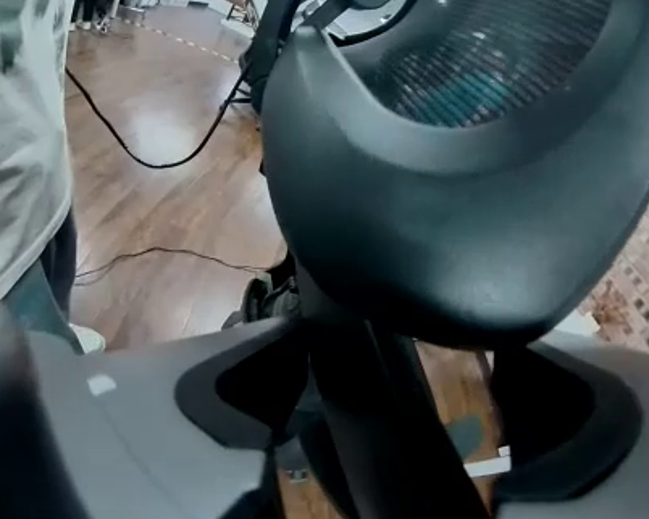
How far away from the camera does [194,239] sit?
4.039ft

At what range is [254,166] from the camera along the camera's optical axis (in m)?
1.724

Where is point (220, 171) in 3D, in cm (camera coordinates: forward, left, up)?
(155.9, 70.4, 53.7)

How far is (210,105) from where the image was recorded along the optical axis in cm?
193.8

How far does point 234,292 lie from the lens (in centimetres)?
116.5

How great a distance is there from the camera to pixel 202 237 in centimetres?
125.3

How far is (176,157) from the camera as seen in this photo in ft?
4.813

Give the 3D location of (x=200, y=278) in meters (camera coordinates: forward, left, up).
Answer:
(1.142, 0.558, -0.097)

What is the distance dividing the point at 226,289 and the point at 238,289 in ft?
0.164

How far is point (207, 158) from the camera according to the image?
1575 mm

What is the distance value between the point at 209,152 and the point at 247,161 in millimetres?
278

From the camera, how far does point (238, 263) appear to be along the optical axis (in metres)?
1.256

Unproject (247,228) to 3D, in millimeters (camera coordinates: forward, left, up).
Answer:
(1398, 429, 163)

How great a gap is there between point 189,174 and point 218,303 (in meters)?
0.836

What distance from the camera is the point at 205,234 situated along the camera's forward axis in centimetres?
127.1
